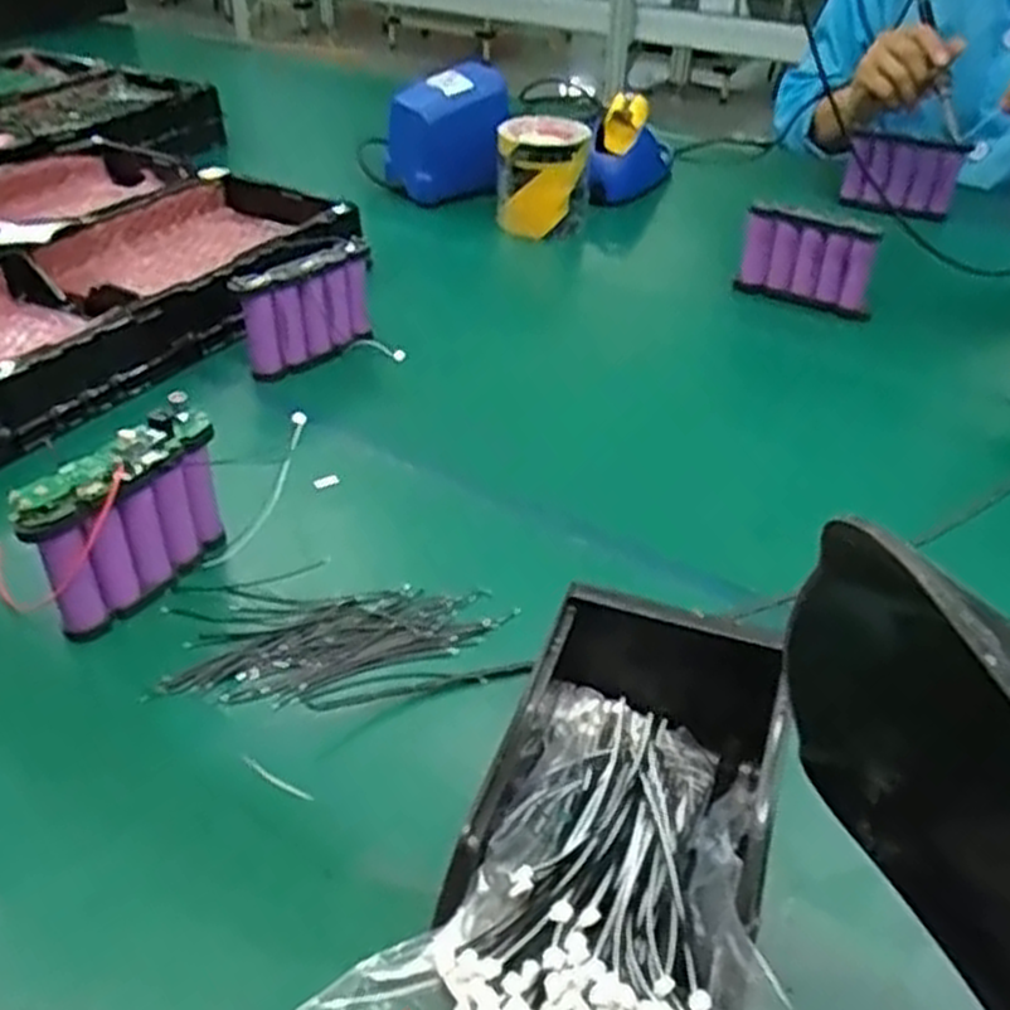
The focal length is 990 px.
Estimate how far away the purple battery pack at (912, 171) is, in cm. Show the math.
Endpoints: (846, 165), (956, 184)
Real size ≈ 11.4 cm
Apparent size = √((956 − 846)² + (184 − 165)²) = 112 px
Distance = focal length × real size ÷ apparent size = 990 × 11.4 ÷ 112 = 100.8 cm
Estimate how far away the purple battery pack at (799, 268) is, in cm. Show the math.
Endpoints: (743, 243), (872, 272)
Real size ≈ 11.2 cm
Apparent size = √((872 − 743)² + (272 − 243)²) = 132 px
Distance = focal length × real size ÷ apparent size = 990 × 11.2 ÷ 132 = 84.0 cm
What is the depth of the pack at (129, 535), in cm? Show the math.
Endpoints: (20, 541), (212, 423)
Real size ≈ 11.9 cm
Apparent size = √((212 − 20)² + (541 − 423)²) = 225 px
Distance = focal length × real size ÷ apparent size = 990 × 11.9 ÷ 225 = 52.4 cm
